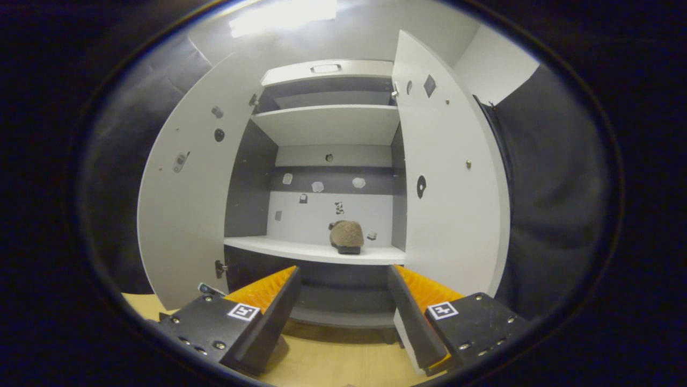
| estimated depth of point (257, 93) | 44.5 cm. |
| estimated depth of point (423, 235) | 25.9 cm. |
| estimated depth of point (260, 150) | 56.6 cm. |
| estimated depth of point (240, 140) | 42.7 cm. |
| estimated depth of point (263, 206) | 62.6 cm. |
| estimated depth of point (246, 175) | 49.5 cm. |
